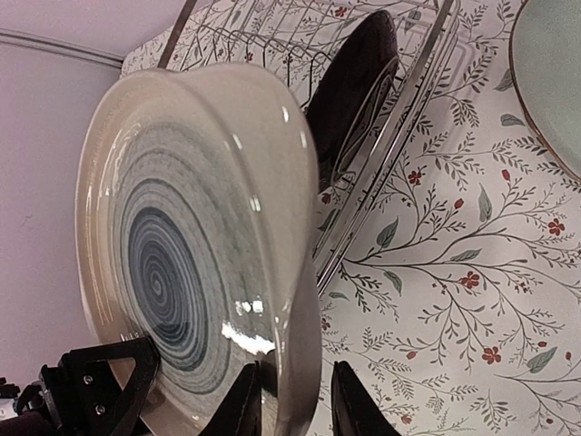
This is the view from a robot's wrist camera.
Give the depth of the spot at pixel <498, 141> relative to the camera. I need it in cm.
22.2
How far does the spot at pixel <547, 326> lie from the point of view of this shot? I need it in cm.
19.2
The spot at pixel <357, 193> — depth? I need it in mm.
304
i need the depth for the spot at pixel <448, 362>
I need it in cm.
24.5
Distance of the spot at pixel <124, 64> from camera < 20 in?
No.
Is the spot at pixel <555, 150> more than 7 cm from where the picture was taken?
Yes.
